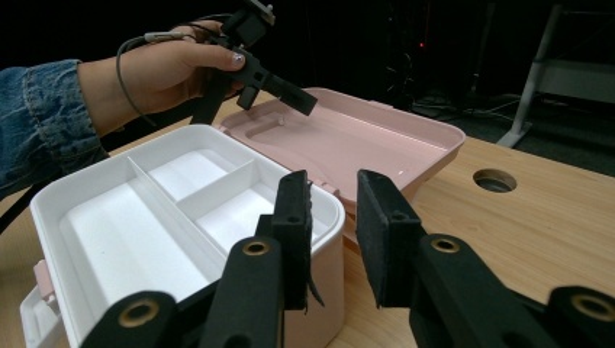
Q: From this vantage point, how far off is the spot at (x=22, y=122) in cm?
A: 27.2 centimetres
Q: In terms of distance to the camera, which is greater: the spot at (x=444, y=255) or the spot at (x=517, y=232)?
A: The spot at (x=517, y=232)
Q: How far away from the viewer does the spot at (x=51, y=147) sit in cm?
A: 28.6 centimetres
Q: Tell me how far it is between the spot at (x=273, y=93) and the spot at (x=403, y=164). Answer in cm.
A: 15.6 centimetres
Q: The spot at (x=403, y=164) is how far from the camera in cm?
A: 30.1 centimetres
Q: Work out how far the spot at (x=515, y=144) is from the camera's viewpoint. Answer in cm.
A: 155.0 centimetres
